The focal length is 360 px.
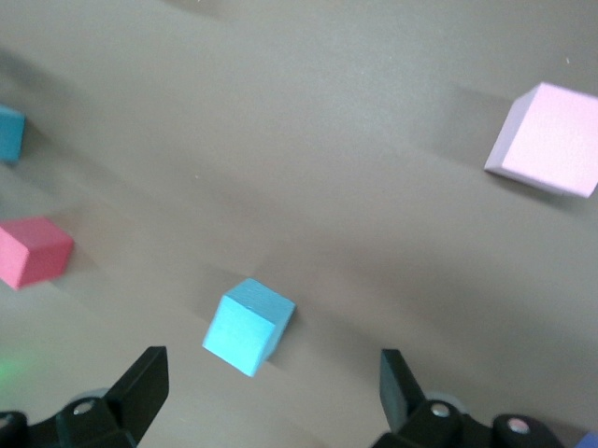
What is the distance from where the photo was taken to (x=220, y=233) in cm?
40.1

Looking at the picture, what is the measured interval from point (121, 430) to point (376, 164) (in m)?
0.299

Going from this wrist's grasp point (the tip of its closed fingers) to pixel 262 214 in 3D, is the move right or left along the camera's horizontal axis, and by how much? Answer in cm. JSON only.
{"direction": "left", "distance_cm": 3.1}

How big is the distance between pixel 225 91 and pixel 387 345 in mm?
310

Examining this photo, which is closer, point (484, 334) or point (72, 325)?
point (484, 334)

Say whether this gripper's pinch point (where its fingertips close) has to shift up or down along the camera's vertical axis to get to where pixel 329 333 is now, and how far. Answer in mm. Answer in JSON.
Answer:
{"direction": "down", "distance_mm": 54}

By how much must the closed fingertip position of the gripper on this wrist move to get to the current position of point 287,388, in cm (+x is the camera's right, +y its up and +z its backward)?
(-0.5, -12.4, -24.0)

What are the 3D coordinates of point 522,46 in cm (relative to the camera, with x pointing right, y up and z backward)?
(18.3, 14.8, -29.6)

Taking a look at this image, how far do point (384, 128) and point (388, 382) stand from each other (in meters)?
0.255

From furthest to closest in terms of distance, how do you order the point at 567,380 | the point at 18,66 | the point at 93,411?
the point at 18,66
the point at 567,380
the point at 93,411

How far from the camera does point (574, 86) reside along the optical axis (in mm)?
289

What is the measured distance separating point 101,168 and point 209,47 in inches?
7.81

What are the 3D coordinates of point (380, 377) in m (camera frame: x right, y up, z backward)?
(0.033, -0.062, -0.148)

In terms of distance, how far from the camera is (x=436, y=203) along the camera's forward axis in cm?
33.2

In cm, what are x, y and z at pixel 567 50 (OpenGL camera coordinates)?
(21.4, 14.0, -28.7)

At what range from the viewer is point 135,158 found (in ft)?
1.381

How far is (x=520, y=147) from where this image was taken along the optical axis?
0.829 feet

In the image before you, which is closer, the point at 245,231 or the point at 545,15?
the point at 545,15

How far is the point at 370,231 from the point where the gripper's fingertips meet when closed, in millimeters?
212

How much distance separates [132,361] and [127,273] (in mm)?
118

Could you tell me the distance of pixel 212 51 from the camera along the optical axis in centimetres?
37.6

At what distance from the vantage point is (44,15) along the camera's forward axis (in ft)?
1.417

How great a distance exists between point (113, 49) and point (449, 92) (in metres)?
0.368

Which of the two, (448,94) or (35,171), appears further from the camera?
(35,171)

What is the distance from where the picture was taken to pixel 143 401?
127 millimetres

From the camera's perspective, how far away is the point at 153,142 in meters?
0.411

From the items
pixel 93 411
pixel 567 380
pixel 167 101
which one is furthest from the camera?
pixel 167 101
